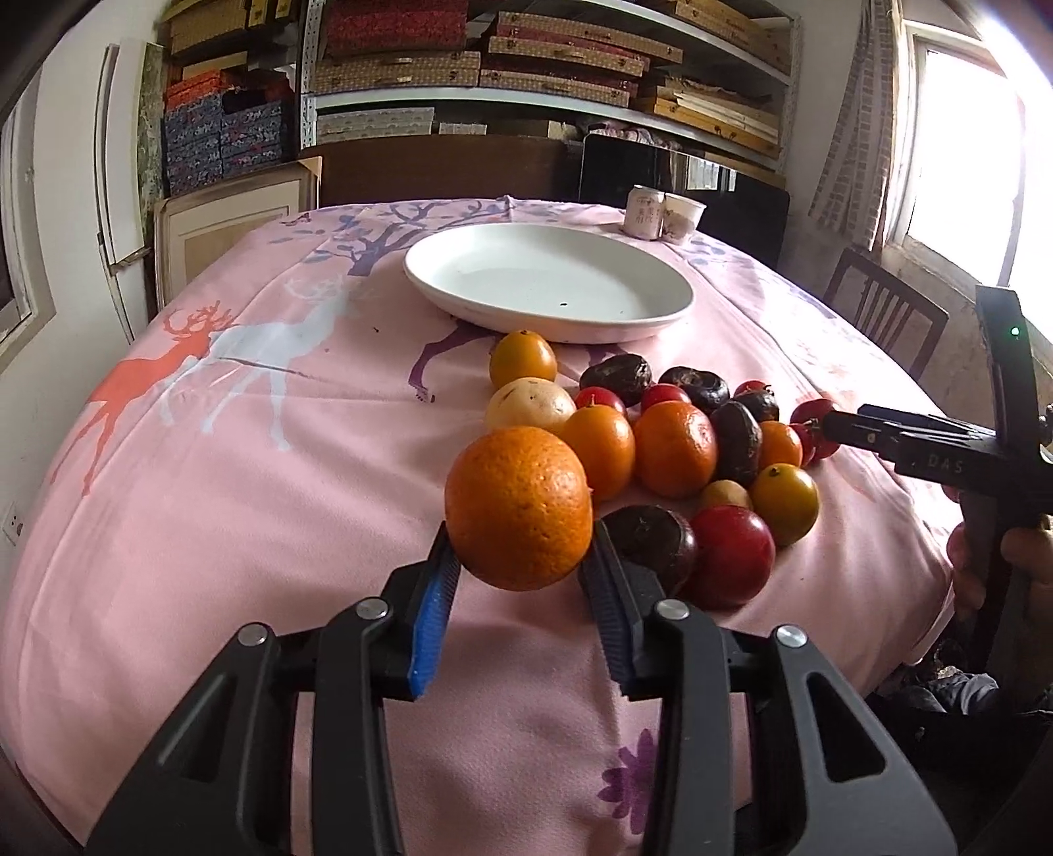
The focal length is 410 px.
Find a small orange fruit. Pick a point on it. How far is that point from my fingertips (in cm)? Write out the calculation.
Where the fingertips would meet: pixel (519, 539), depth ≈ 13.1 cm
Small orange fruit: pixel (517, 488), depth ≈ 9.5 cm
Ahead = object depth - fingertip depth = 9.5 - 13.1 = -3.6 cm
Right of the fingertips ≈ 0.0 cm
Down from the fingertips ≈ -2.2 cm
Distance = √(ahead² + right² + down²) = √((-3.6)² + 0.0² + (-2.2)²) = 4.2 cm
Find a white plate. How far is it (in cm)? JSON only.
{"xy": [561, 284], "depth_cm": 36.3}
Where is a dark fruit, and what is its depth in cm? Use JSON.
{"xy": [626, 373], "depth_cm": 22.0}
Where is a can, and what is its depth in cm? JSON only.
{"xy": [645, 203], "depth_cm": 56.8}
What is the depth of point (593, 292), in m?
0.355
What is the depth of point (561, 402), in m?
0.185
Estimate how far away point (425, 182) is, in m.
1.109
